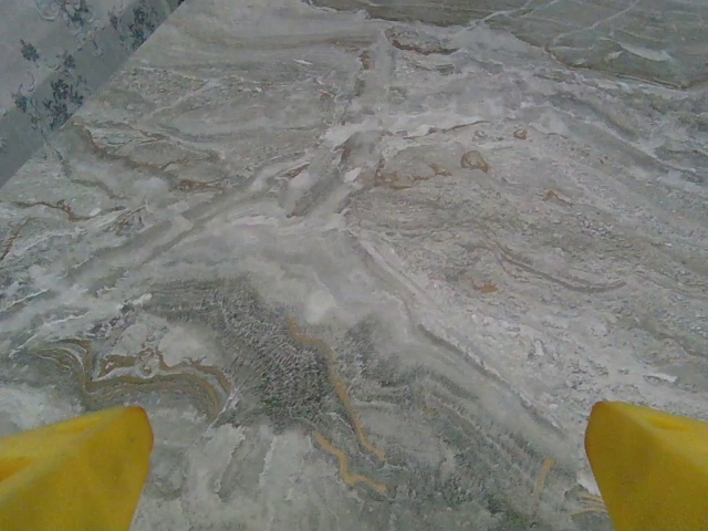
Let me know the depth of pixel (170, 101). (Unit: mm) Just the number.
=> 264
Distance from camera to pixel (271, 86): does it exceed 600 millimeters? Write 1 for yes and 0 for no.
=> 0
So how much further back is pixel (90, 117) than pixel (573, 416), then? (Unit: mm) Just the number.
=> 115
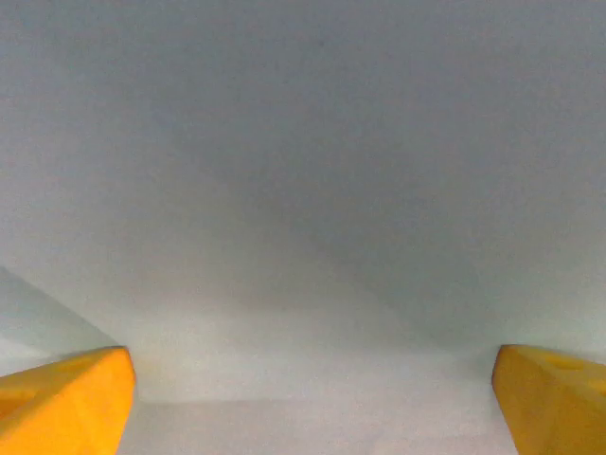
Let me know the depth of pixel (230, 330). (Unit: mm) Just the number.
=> 88
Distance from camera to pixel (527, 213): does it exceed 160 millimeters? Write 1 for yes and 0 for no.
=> 0
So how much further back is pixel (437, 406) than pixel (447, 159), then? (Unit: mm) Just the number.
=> 28
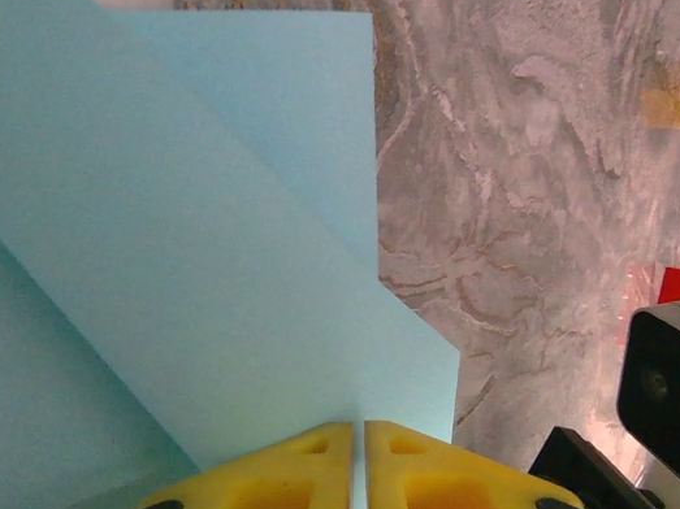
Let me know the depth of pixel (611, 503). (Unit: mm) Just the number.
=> 153
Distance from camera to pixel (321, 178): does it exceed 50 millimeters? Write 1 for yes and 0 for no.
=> 1
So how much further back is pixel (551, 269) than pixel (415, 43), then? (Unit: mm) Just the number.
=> 83
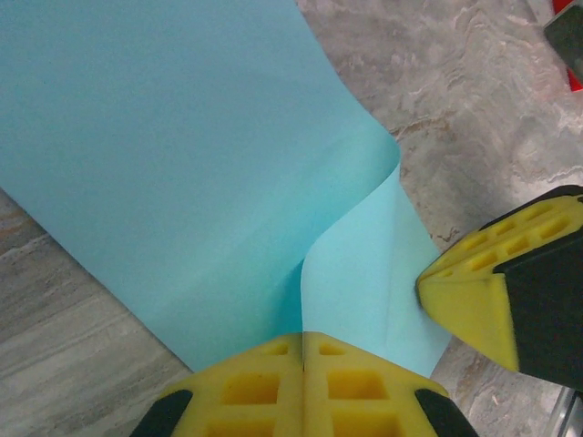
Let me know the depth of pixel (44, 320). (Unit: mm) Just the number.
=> 77
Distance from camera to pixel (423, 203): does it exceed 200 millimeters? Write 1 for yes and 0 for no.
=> 0
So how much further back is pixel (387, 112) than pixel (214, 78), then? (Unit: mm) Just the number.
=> 39
